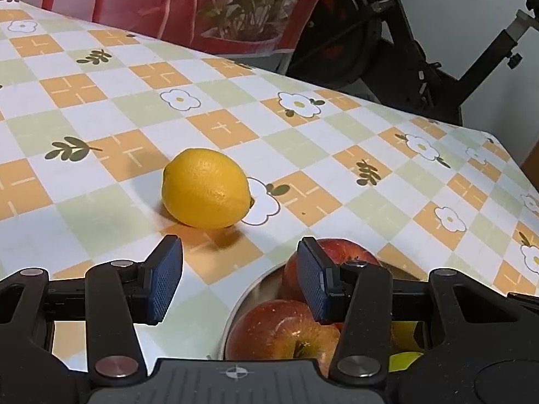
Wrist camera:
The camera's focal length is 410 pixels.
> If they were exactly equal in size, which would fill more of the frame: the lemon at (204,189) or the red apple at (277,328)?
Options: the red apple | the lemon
the red apple
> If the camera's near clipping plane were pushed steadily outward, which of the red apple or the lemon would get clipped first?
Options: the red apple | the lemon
the red apple
